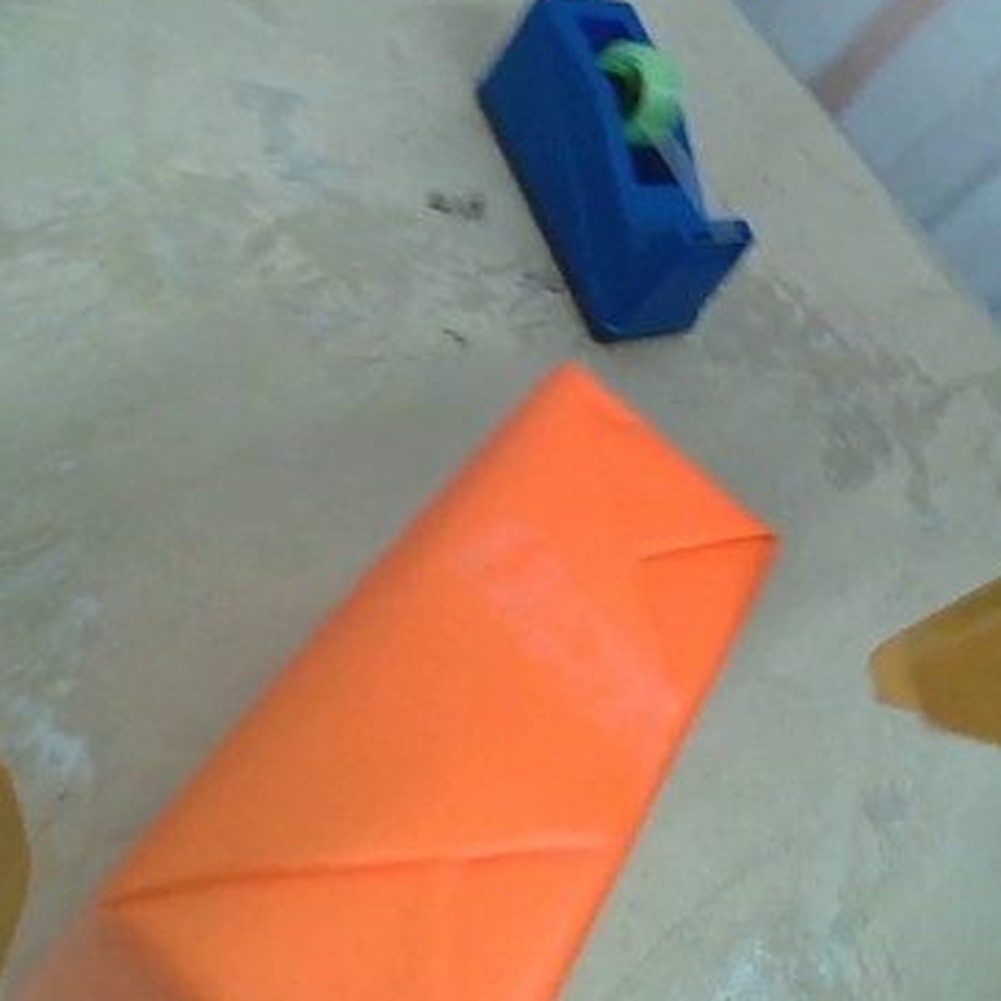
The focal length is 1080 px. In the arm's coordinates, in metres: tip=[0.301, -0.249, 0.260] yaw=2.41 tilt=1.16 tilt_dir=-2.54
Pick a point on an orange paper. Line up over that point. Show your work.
Orange paper: pixel (374, 880)
Where the gripper would land: (254, 954)
Offset right in the picture ≈ 0.017 m
Offset up in the picture ≈ 0.013 m
Picture right, in the arm's axes = (cos(yaw), sin(yaw)) = (cos(2.41), sin(2.41)) = (-0.744, 0.668)
Picture up, in the arm's axes = (-sin(yaw), cos(yaw)) = (-0.668, -0.744)
Move = offset right × picture right + offset up × picture up = 0.017 × (-0.744, 0.668) + 0.013 × (-0.668, -0.744) = (-0.021, 0.002) m
Goal = tip + move = (0.301, -0.249) + (-0.021, 0.002) = (0.280, -0.247) m
Length of the move = √((-0.021)² + 0.002²) = 0.021 m
Lined up before moving (within 0.02 m)? 0.021 ≥ 0.02, so no
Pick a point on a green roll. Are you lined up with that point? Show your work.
Green roll: pixel (645, 70)
Where the gripper would land: (254, 954)
Offset right in the picture ≈ 0.133 m
Offset up in the picture ≈ 0.370 m
Picture right, in the arm's axes = (cos(yaw), sin(yaw)) = (cos(2.41), sin(2.41)) = (-0.744, 0.668)
Picture up, in the arm's axes = (-sin(yaw), cos(yaw)) = (-0.668, -0.744)
Move = offset right × picture right + offset up × picture up = 0.133 × (-0.744, 0.668) + 0.370 × (-0.668, -0.744) = (-0.346, -0.186) m
Goal = tip + move = (0.301, -0.249) + (-0.346, -0.186) = (-0.045, -0.435) m
Length of the move = √((-0.346)² + (-0.186)²) = 0.393 m
Lined up (within 0.02 m)? 0.393 ≥ 0.02, so no
